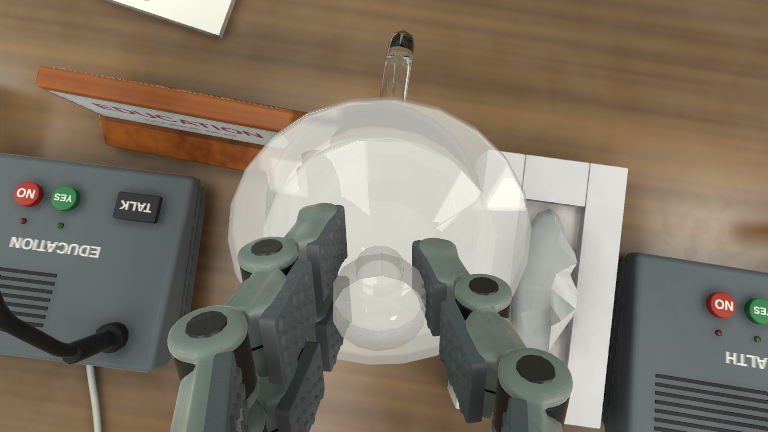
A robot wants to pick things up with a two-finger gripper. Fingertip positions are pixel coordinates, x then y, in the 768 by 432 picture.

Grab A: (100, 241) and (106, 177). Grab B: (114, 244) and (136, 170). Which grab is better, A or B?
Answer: B

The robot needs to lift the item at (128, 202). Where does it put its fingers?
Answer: [[132, 235], [146, 182]]

